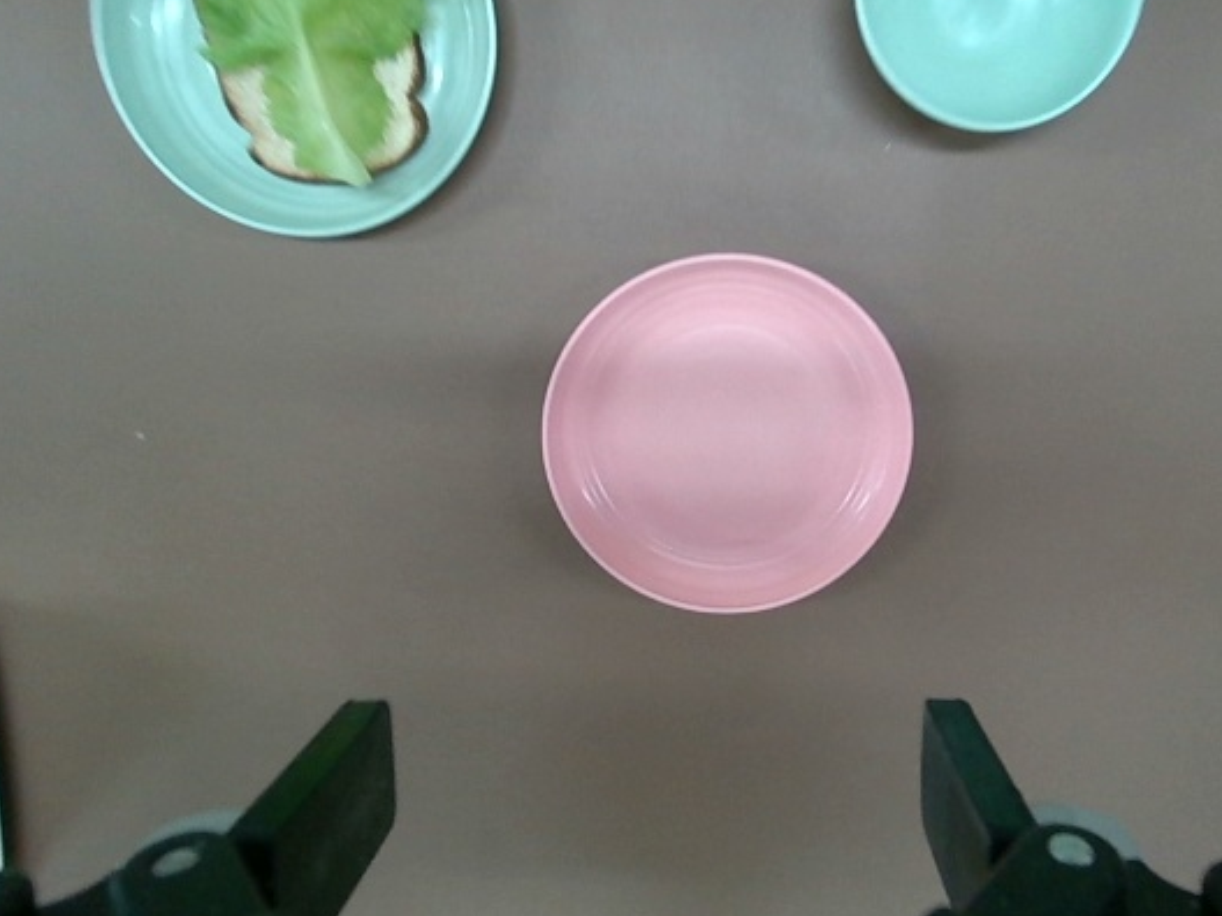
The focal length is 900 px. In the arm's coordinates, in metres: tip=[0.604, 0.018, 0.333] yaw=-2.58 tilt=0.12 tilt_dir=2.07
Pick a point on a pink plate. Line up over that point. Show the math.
Pink plate: pixel (726, 404)
Spot straight below the gripper: (702, 363)
Offset right in the image ≈ 0.013 m
Offset up in the image ≈ -0.025 m
Image right, in the arm's axes = (cos(yaw), sin(yaw)) = (cos(-2.58), sin(-2.58)) = (-0.846, -0.533)
Image up, in the arm's axes = (-sin(yaw), cos(yaw)) = (0.533, -0.846)
Move = offset right × image right + offset up × image up = 0.013 × (-0.846, -0.533) + (-0.025) × (0.533, -0.846) = (-0.024, 0.014) m
New position = tip + move = (0.604, 0.018) + (-0.024, 0.014) = (0.580, 0.032) m
Distance to move = √((-0.024)² + 0.014²) = 0.028 m
Already lined up (within 0.02 m)? 0.028 ≥ 0.02, so no
